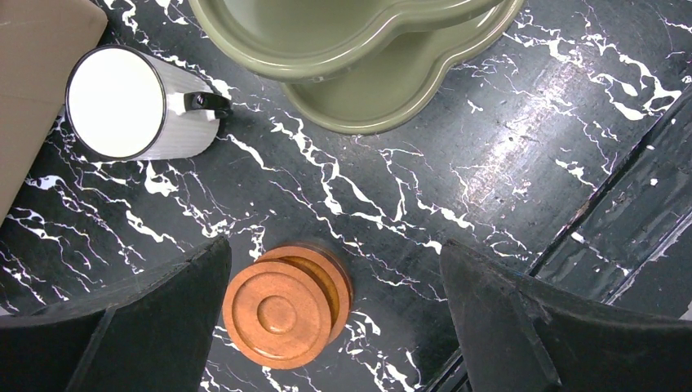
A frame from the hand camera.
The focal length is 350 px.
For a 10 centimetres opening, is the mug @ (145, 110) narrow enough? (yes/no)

Yes

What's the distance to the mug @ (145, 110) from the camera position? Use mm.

Around 268 millimetres

